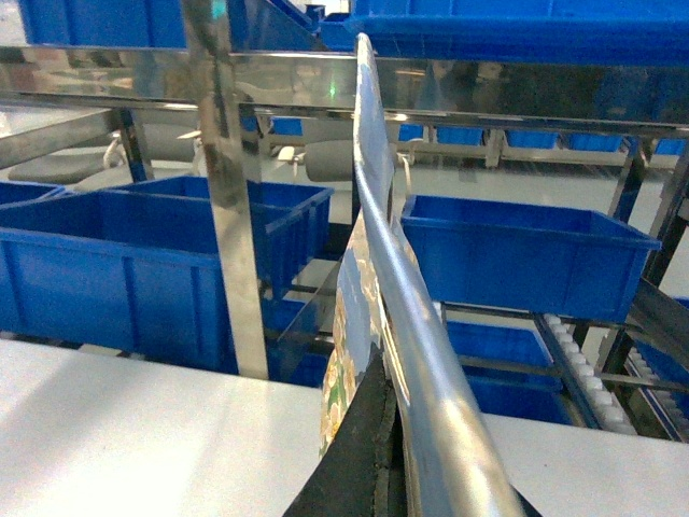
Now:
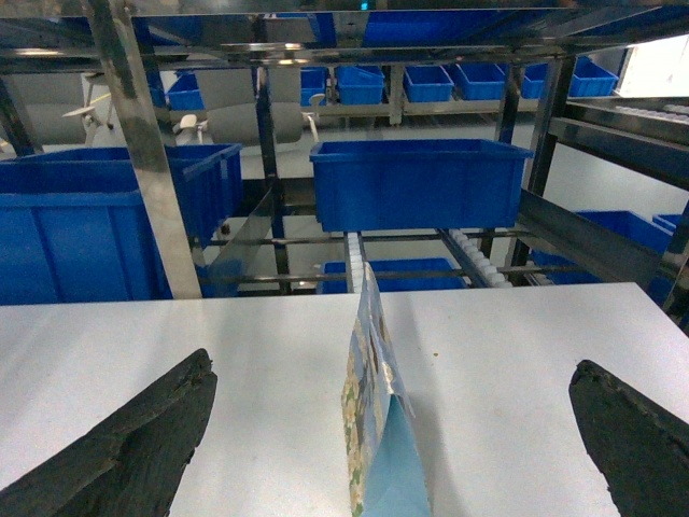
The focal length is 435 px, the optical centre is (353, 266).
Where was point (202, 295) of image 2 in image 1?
[269, 377]
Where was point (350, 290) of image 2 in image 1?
hidden
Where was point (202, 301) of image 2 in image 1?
[267, 383]
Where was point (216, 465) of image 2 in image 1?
out of view
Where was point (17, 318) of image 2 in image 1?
[90, 370]
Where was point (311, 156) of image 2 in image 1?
[403, 217]
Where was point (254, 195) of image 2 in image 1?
[340, 238]
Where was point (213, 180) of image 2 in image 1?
[299, 229]
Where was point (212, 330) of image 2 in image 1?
[273, 425]
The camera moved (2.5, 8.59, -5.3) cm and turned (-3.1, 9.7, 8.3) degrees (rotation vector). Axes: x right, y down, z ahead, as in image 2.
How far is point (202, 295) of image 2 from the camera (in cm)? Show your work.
In image 1: (269, 377)
Lens distortion: small
With the camera's turn undone = (269, 377) rotated by (3.1, -9.7, -8.3) degrees = (207, 373)
Parallax in y = 373 − 295 = 78 px
Pixels from centre = 373 − 266 = 107 px
Depth = (focal length × move down − pixels from centre × move ahead) ÷ parallax = (435 × 8.59 − 107 × (-5.3)) ÷ 78 = (3736.65 − (-567.1)) ÷ 78 = 4303.75 ÷ 78 = 55.2 cm
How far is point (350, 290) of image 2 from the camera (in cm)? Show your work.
In image 1: hidden, so can't triangulate
Estimated depth ≈ 71.8 cm
